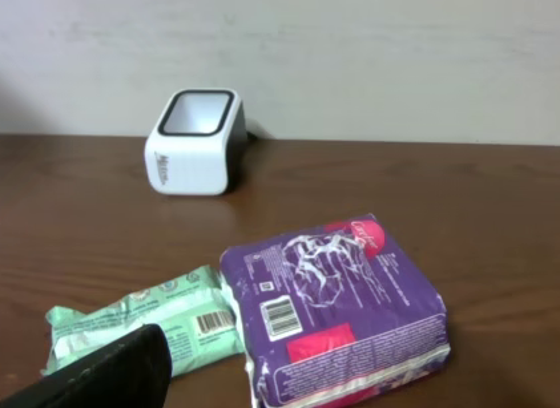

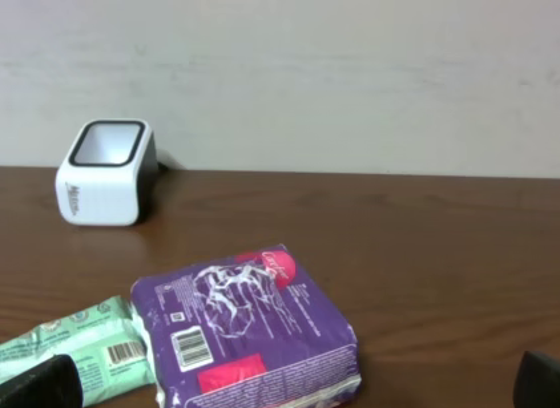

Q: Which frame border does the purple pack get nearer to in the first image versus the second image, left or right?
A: Right
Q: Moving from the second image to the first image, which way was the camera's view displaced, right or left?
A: Left
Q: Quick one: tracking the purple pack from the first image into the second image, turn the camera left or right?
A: Left
